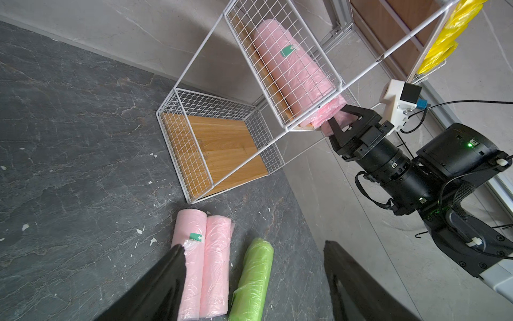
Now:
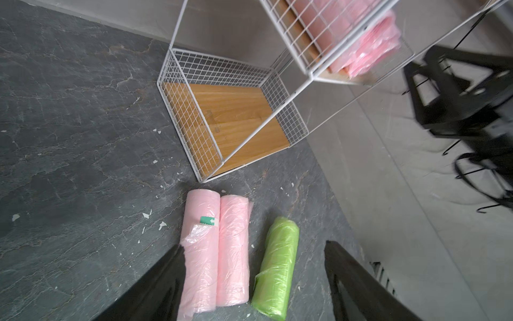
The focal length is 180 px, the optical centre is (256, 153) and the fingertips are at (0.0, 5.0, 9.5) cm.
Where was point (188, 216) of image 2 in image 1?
[178, 232]
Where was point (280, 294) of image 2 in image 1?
[256, 307]
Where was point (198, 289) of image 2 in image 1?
[185, 298]
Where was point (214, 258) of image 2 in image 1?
[200, 271]
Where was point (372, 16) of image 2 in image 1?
[323, 100]
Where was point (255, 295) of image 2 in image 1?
[233, 310]
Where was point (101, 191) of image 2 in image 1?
[102, 207]
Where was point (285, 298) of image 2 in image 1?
[260, 312]
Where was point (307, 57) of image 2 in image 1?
[284, 116]
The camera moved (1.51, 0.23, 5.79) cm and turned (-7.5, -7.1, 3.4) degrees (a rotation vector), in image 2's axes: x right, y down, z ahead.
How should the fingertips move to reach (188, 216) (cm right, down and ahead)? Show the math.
Match in image 1: (178, 232)
Lens distortion: small
Corrected for the turn = (178, 232) rotated by (7.5, 7.1, -3.4) degrees = (210, 206)
Disparity in x = 210 - 188 = 22 px
Pixels from centre = 210 - 256 = -46 px
Depth = (focal length * move right - pixels from centre * move ahead) / disparity = (180 * 1.51 - (-46) * 5.79) / 22 = (271.8 - (-266.34)) / 22 = 538.14 / 22 = 24.5 cm
Right of the camera ≈ -9.2 cm
Down from the camera ≈ 8.0 cm
From the fingertips = (right, down, depth) - fingertips = (-9.2, 8.0, 24.5) - (0.0, 5.0, 9.5) = (-9.2, 3.0, 15.0) cm
If I closed now, would that point be between the fingertips? no
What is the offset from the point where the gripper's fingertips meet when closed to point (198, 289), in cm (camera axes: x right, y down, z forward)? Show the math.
Match in image 1: (185, 298)
Lens distortion: small
Corrected for the turn = (185, 298) rotated by (7.5, 7.1, -3.4) degrees = (222, 261)
Disparity in y = 261 - 289 = -28 px
Pixels from centre = 261 - 153 = 108 px
Depth = (focal length * move down - pixels from centre * move ahead) / disparity = (180 * 0.23 - 108 * 5.79) / (-28) = (41.4 - 625.32) / (-28) = -583.92 / (-28) = 20.9 cm
Right of the camera ≈ -6.8 cm
Down from the camera ≈ 14.9 cm
From the fingertips = (right, down, depth) - fingertips = (-6.8, 14.9, 20.9) - (0.0, 5.0, 9.5) = (-6.8, 9.9, 11.4) cm
If I closed now, would that point be between the fingertips? no
